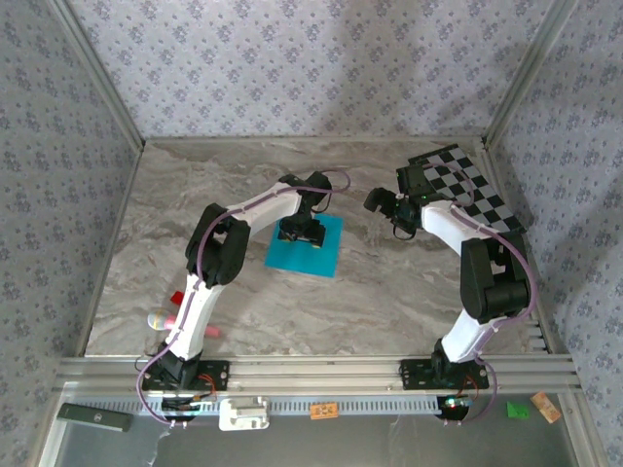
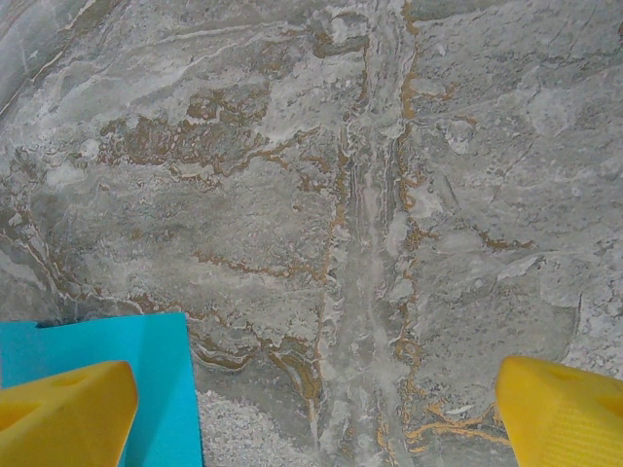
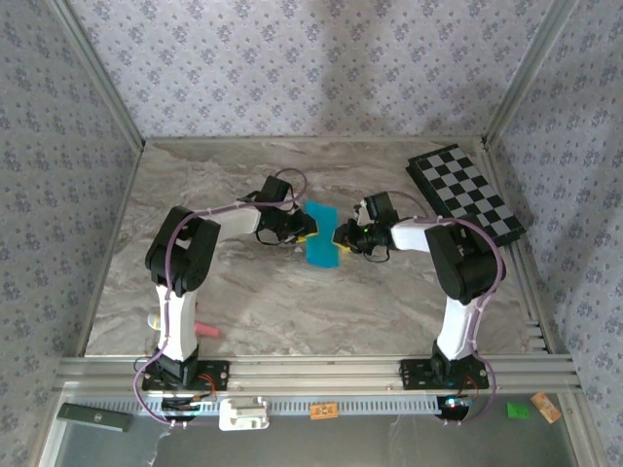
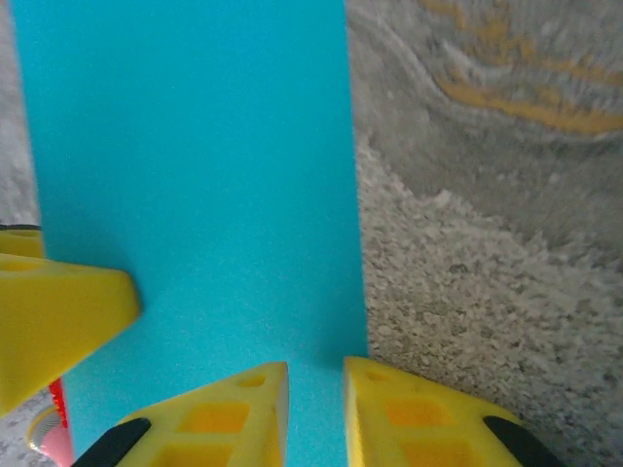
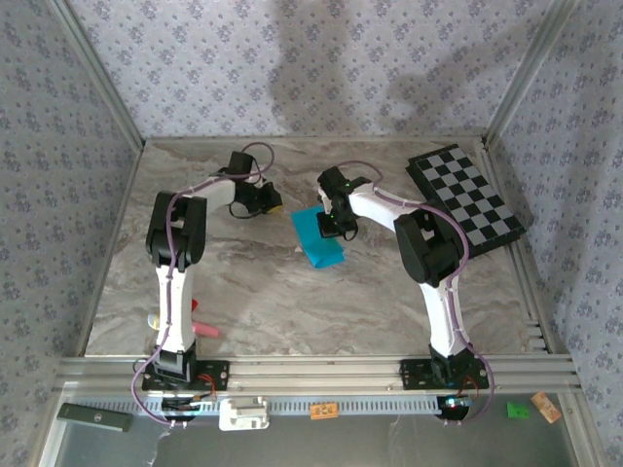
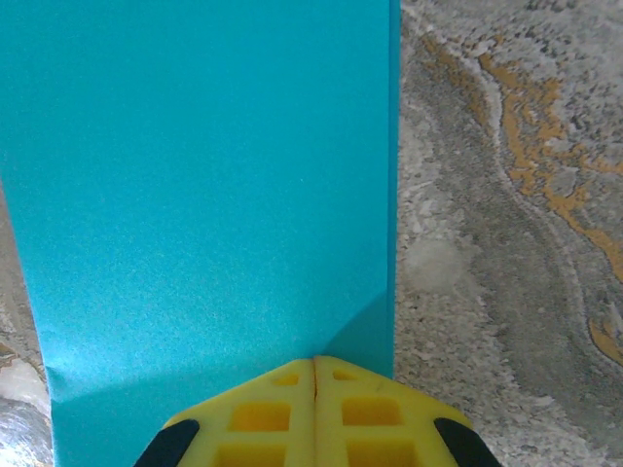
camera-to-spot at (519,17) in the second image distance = 13.2cm.
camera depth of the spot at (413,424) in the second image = 15.2cm.
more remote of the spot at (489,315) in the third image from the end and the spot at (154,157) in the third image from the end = The spot at (154,157) in the third image from the end.
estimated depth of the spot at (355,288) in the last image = 8.3cm.
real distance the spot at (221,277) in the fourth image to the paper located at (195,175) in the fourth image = 2.8cm.
